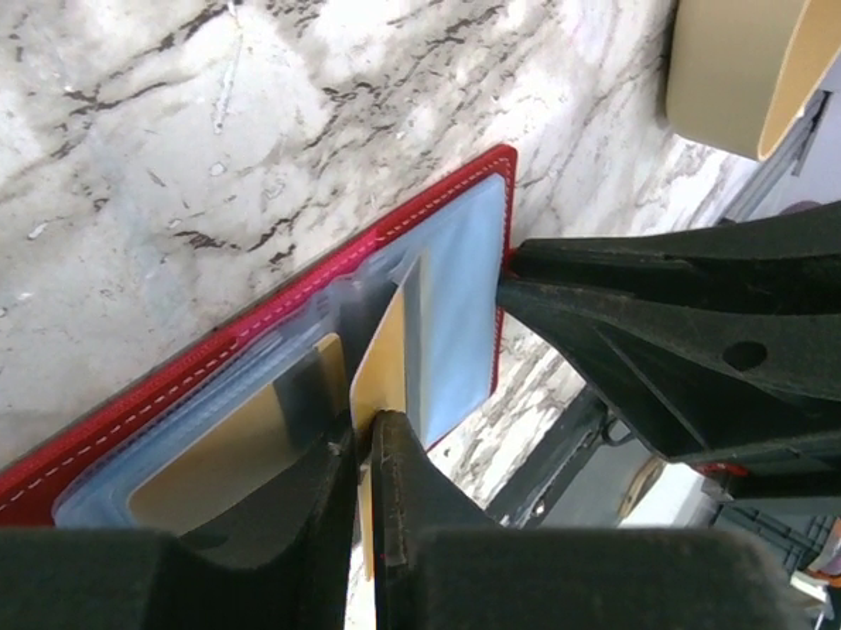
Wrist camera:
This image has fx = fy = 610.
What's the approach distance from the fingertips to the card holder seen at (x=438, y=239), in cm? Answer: approx. 4.5 centimetres
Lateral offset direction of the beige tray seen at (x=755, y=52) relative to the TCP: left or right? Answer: right
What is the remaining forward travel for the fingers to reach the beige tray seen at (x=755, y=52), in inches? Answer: approx. 5.2 inches
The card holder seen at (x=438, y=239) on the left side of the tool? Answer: no
